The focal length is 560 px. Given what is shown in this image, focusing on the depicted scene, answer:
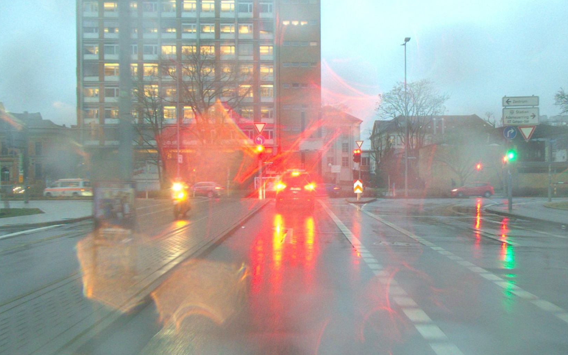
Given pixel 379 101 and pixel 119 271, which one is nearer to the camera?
pixel 119 271

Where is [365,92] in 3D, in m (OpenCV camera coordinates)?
(5.42, -5.39, 37.30)

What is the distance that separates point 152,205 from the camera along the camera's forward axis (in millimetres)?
7943

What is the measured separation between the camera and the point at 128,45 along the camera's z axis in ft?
26.8

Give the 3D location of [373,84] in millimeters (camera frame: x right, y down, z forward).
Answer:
(5463, -5416, 34091)

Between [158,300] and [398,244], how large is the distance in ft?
93.7

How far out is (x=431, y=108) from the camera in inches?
1087

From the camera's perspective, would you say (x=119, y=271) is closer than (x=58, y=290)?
No

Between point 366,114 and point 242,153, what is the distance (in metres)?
7.95

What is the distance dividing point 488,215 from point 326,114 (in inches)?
470

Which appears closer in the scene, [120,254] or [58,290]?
[58,290]

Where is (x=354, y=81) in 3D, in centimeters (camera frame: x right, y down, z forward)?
(469, -609, 3729)

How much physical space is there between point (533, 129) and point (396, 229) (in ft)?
34.9

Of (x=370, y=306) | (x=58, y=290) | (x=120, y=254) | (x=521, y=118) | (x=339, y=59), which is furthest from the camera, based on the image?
(x=339, y=59)

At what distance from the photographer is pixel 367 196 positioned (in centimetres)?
3450

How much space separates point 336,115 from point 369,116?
12.2ft

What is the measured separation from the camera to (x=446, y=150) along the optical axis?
27.5m

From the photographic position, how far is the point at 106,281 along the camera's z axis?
7.64m

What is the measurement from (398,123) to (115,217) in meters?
28.0

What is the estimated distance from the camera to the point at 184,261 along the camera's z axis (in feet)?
30.1

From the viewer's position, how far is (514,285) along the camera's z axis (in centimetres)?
827

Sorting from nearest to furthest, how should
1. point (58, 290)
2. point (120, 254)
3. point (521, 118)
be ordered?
point (58, 290)
point (120, 254)
point (521, 118)

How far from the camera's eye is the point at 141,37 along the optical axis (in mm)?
8112
